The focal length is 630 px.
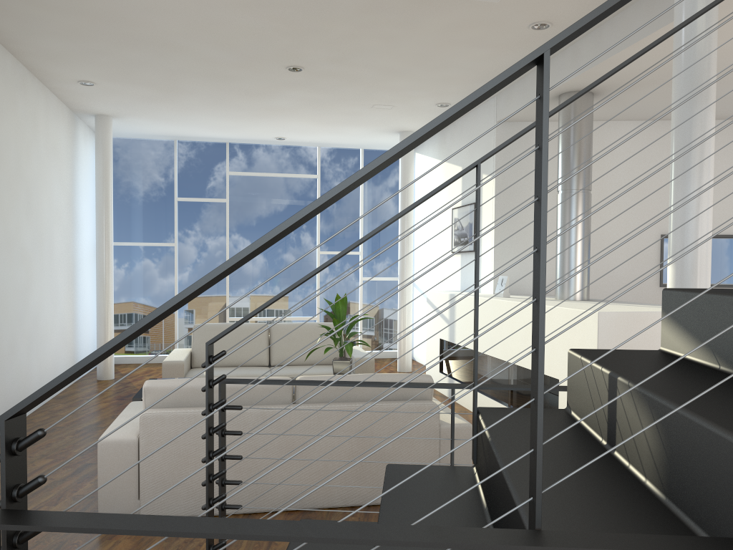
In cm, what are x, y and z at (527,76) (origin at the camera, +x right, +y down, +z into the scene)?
(113, -151, 445)

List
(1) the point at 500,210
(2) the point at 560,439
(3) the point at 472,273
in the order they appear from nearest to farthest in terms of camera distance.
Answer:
1. (2) the point at 560,439
2. (1) the point at 500,210
3. (3) the point at 472,273

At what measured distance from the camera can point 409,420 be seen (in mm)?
2802

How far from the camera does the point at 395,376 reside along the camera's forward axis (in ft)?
9.37

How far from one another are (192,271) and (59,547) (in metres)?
4.80

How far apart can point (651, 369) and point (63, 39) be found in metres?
3.83

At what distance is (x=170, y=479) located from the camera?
2614 millimetres

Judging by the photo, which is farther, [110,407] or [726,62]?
[110,407]

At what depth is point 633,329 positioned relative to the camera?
3.08 m

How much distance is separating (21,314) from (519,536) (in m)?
4.31

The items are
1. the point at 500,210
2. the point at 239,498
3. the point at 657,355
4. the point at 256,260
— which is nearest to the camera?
the point at 657,355

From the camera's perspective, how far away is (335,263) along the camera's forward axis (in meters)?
7.26

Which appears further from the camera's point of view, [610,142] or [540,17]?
[610,142]

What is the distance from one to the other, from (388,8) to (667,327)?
94.2 inches

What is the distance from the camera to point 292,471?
2.71 m

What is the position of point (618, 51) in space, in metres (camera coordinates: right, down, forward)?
(1.34, -1.28, 3.38)

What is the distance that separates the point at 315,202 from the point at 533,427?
0.42 meters

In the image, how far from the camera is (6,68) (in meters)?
4.01

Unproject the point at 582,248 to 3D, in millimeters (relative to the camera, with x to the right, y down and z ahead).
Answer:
(1407, -283, 4137)

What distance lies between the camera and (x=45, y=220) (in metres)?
4.82

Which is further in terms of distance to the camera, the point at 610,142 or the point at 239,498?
the point at 610,142

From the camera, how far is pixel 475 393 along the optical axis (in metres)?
1.70

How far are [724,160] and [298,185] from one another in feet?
13.7
